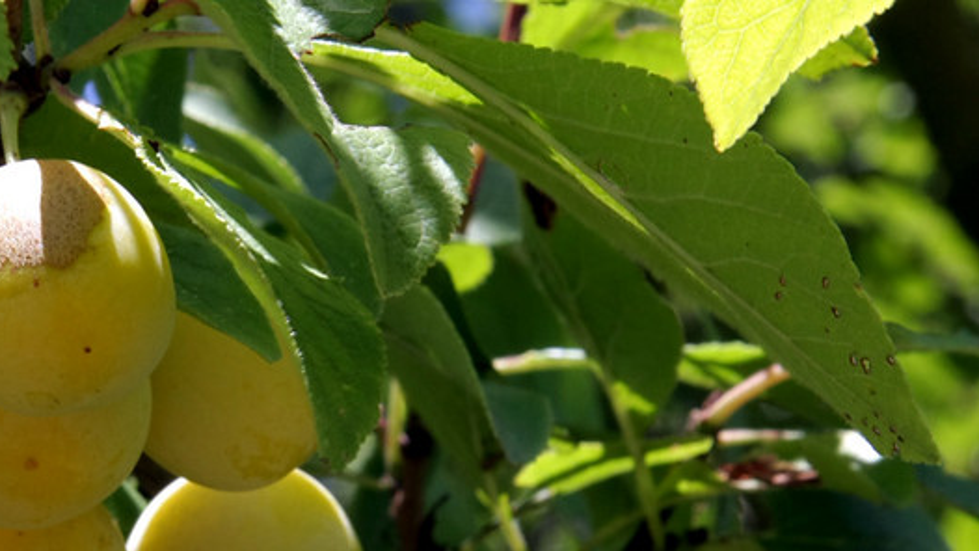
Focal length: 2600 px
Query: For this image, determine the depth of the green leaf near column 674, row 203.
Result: 28.8 centimetres
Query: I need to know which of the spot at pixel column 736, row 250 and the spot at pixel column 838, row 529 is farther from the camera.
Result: The spot at pixel column 838, row 529
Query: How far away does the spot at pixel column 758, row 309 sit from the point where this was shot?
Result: 28.6 centimetres
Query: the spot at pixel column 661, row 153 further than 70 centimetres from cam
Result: No
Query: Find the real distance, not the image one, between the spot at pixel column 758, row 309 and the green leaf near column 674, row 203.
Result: 1.5 centimetres
